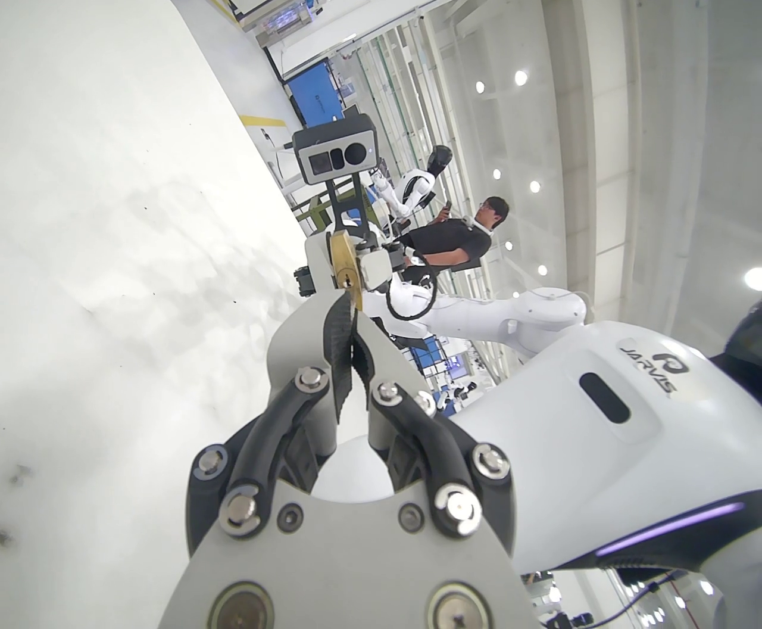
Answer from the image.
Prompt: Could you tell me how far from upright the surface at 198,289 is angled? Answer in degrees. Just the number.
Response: 90

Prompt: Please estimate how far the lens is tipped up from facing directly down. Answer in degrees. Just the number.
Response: 84

